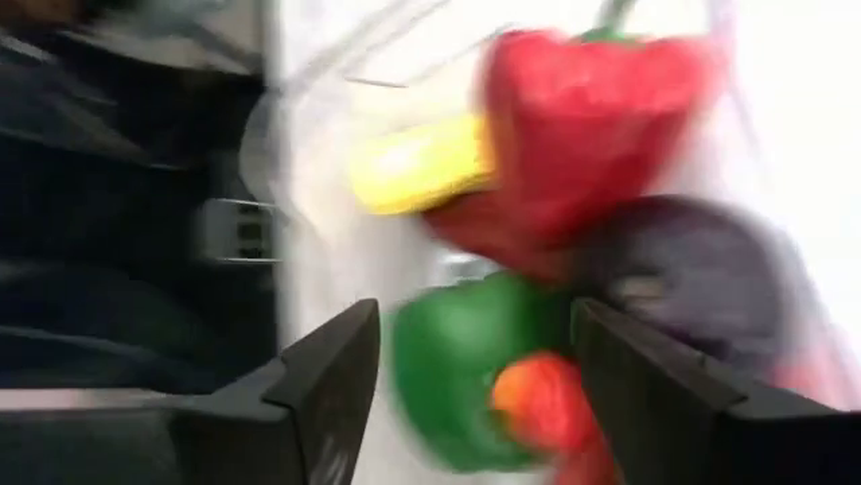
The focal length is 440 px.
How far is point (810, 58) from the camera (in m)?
0.17
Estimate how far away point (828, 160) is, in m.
0.16
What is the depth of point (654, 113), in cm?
12.2
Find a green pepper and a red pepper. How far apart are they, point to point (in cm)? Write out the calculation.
Green pepper: pixel (476, 324), depth ≈ 15.7 cm
Red pepper: pixel (593, 103), depth ≈ 12.2 cm
Gap in the image plane ≈ 7.4 cm
Depth gap = 15.7 − 12.2 = 3.5 cm
Straight-line distance = √(gap in the image plane² + depth gap²) = √(7.4² + 3.5²) = 8.2 cm
